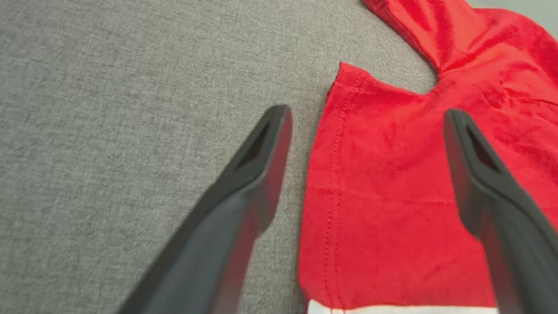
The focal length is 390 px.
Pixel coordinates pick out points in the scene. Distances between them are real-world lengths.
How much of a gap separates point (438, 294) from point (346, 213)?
0.168 feet

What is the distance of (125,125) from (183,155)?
0.026 meters

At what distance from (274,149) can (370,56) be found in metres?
0.174

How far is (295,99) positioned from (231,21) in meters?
0.061

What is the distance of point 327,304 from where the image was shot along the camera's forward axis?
148 millimetres

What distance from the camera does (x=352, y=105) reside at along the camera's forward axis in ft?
0.653

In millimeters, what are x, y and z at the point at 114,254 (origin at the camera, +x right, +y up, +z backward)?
(-54, -32, -146)

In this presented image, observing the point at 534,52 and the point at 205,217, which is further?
the point at 534,52

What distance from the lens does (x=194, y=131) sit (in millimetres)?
176

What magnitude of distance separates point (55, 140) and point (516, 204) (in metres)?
0.157

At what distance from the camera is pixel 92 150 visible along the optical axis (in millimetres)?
160

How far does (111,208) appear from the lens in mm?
152

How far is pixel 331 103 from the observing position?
193 mm

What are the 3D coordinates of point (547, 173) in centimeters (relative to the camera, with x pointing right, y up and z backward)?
(17.1, -1.3, -22.2)

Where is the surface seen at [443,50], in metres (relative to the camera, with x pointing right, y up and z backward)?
(0.122, 0.079, -0.264)

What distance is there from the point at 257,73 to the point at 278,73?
0.012 meters

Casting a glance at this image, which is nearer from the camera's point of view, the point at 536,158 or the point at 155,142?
the point at 155,142

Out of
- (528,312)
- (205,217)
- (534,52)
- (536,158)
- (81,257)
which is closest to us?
(528,312)

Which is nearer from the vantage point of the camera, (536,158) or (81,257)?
(81,257)

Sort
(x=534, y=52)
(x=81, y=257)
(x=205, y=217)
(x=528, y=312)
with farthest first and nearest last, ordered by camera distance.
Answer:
(x=534, y=52) > (x=81, y=257) > (x=205, y=217) > (x=528, y=312)

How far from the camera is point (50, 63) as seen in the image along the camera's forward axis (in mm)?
172

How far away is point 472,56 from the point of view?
10.36 inches

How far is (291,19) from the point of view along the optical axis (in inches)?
9.43
